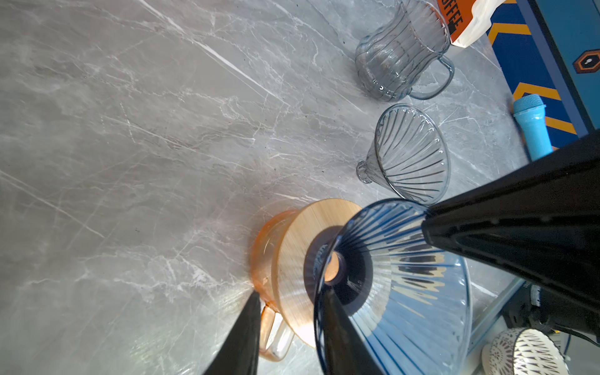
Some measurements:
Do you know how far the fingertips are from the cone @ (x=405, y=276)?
The separation between the fingertips and the cone @ (x=405, y=276) measures 92 millimeters.

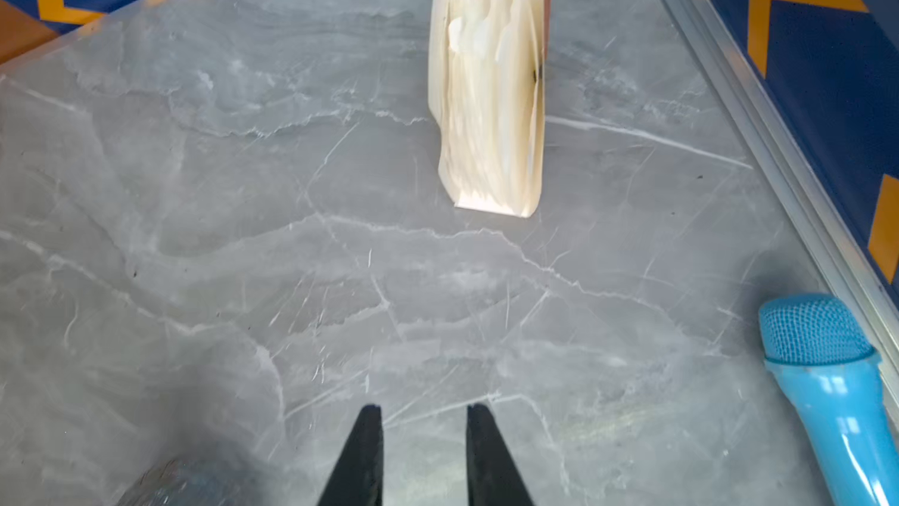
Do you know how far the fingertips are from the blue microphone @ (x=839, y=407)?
The separation between the fingertips and the blue microphone @ (x=839, y=407) measures 250 millimeters.

